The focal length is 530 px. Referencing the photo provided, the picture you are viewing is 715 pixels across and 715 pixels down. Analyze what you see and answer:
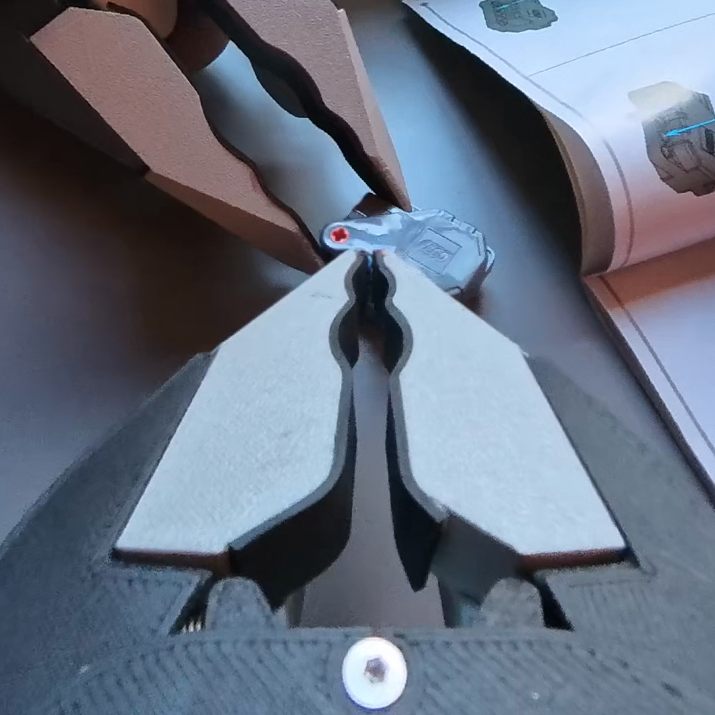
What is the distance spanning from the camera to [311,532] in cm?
7.3

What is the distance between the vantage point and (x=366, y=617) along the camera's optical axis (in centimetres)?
15.4

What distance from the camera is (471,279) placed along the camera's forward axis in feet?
0.529

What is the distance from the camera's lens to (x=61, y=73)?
0.429ft

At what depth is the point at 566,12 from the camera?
19.4cm

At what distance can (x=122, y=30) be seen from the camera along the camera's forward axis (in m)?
0.132

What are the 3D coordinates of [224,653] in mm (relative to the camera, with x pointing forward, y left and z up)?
(55, 13, -28)

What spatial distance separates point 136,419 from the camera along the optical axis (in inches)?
3.33

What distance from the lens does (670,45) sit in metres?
0.169

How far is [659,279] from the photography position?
175 mm

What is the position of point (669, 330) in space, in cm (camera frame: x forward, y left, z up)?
(17.0, -10.1, 1.0)
